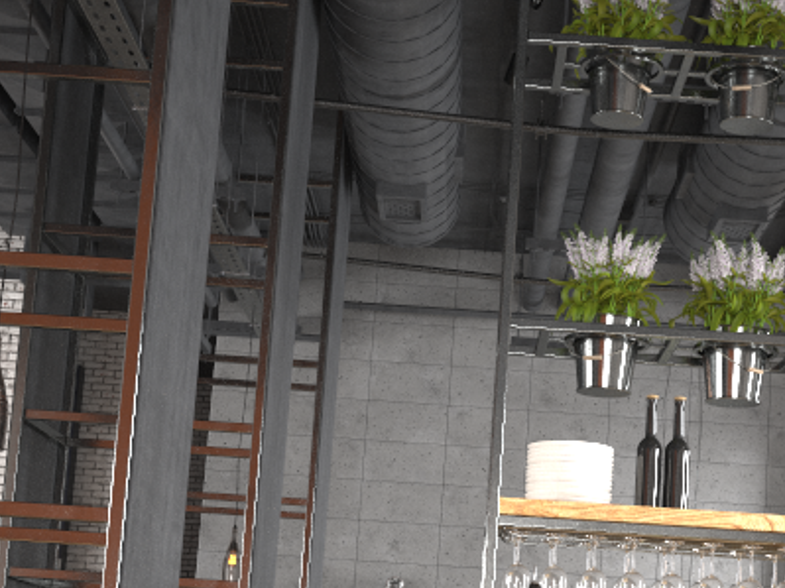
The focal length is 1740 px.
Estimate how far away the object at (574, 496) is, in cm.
671.5
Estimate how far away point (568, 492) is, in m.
6.697
